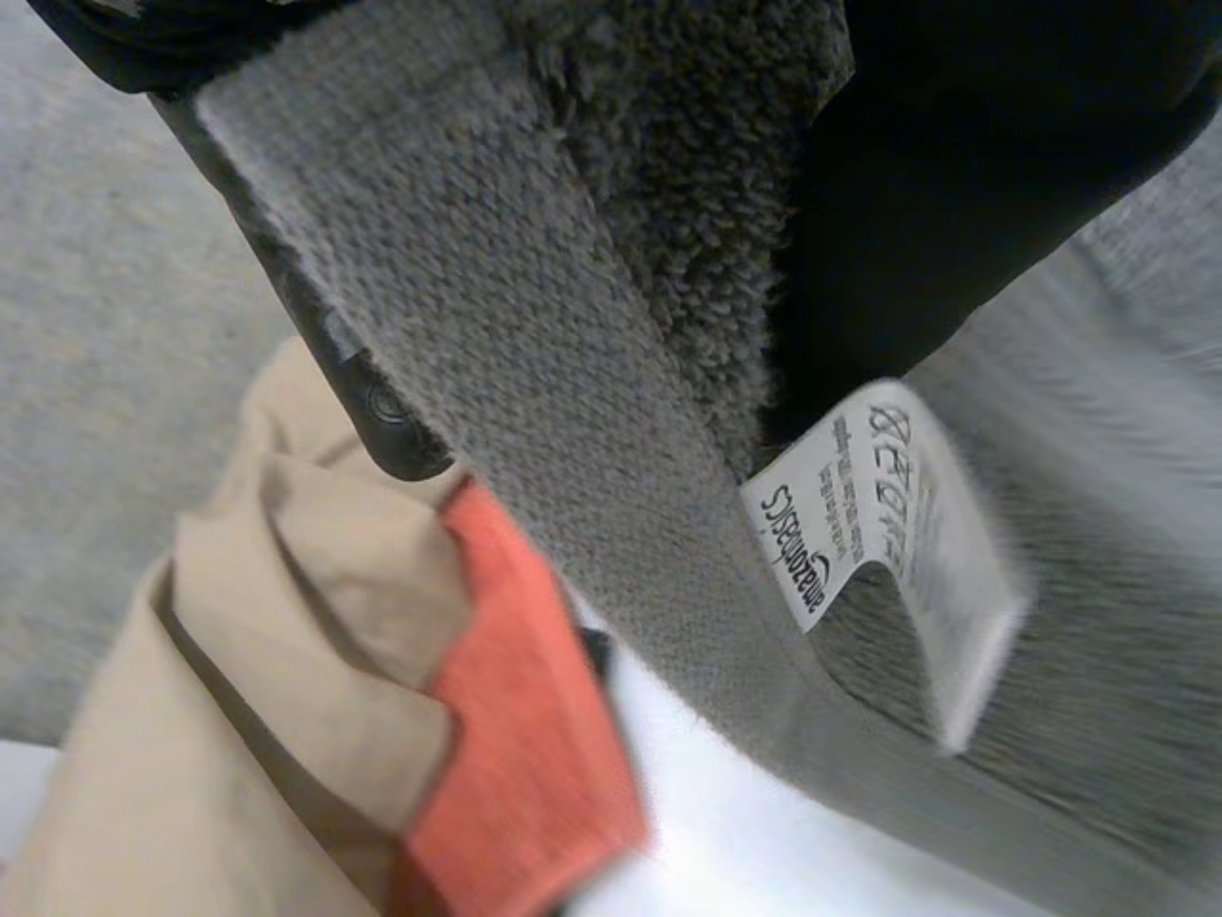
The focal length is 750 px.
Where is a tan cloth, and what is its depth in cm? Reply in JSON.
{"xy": [197, 797], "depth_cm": 22.1}
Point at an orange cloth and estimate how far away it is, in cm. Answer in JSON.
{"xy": [531, 807], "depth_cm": 26.0}
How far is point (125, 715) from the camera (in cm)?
24.4
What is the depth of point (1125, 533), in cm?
20.4
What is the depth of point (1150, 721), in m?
0.184
